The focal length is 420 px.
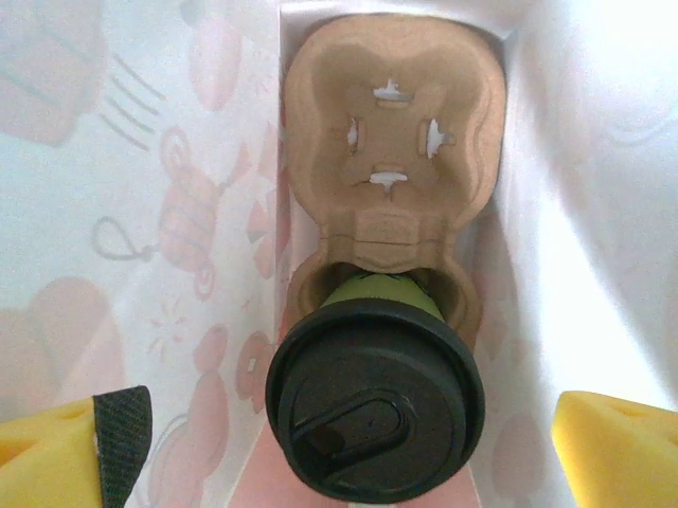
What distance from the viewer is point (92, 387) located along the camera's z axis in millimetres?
104

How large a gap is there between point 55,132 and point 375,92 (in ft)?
0.597

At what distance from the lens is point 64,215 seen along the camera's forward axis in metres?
0.091

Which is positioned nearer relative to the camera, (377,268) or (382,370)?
(382,370)

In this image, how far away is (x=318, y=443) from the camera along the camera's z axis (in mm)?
161

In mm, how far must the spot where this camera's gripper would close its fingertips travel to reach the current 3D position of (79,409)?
54

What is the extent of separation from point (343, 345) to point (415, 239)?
0.089m

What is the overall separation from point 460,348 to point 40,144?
13.7cm

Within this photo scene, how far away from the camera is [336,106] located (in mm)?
229

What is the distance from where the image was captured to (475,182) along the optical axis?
214 millimetres

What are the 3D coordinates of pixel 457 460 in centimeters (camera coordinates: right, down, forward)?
(4.3, 7.5, 15.2)

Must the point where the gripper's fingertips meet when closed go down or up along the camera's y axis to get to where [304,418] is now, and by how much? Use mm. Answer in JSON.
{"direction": "down", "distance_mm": 26}

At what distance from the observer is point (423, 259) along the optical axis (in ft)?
0.723

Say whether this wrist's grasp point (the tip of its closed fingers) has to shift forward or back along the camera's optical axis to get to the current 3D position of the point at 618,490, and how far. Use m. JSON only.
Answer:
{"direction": "back", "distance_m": 0.021}

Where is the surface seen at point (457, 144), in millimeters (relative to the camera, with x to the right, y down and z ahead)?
(62, -61, 220)

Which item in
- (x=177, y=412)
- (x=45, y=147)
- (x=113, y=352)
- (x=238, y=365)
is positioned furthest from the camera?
(x=238, y=365)

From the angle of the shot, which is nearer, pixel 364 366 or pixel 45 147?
pixel 45 147

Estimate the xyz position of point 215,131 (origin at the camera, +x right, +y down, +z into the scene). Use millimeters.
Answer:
(-46, -46, 151)

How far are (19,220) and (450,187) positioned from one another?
19.8 centimetres

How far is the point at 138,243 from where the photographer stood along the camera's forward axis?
117 mm

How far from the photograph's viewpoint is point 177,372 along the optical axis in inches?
5.62

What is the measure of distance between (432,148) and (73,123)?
0.634 ft

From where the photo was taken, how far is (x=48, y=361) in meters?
0.091

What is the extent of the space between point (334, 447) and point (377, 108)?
0.184 metres

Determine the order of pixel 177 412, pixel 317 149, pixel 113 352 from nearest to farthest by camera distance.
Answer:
pixel 113 352 < pixel 177 412 < pixel 317 149

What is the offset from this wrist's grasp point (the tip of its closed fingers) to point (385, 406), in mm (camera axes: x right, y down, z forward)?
(15, 20, 58)

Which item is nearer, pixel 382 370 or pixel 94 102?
pixel 94 102
